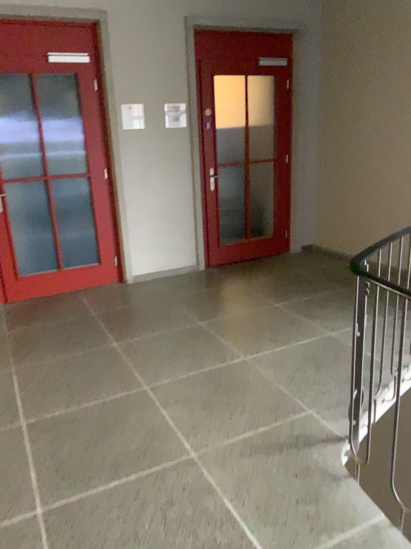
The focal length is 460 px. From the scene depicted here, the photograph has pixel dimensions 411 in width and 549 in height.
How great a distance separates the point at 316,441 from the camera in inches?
85.7

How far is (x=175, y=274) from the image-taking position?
15.7 feet

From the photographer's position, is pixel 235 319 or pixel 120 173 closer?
pixel 235 319

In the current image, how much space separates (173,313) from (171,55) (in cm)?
244

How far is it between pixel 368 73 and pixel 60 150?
3.02m

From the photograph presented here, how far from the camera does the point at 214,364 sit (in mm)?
2938

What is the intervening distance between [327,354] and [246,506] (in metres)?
1.42

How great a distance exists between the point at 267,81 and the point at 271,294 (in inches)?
93.0

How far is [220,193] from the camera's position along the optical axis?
16.4 ft

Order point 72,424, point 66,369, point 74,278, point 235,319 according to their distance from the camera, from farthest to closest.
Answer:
point 74,278 > point 235,319 > point 66,369 > point 72,424

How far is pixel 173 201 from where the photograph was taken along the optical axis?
4.68m

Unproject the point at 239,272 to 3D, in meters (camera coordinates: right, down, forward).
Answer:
(0.37, 0.04, 4.81)

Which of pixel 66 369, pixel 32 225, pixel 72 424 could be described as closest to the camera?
pixel 72 424

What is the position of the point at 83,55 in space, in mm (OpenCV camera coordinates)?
(-1065, -1868, 4004)

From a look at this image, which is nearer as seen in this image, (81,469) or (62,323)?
(81,469)

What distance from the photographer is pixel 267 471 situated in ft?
6.53

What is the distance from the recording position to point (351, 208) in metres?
4.82

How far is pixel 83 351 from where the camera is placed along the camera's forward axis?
3.21 m

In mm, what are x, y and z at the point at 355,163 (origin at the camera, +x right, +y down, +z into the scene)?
(1559, -1089, 4707)

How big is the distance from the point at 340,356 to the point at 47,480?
6.20 ft

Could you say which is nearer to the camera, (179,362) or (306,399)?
(306,399)

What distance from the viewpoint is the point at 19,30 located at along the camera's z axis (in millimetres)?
3762

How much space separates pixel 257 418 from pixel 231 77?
11.7 ft
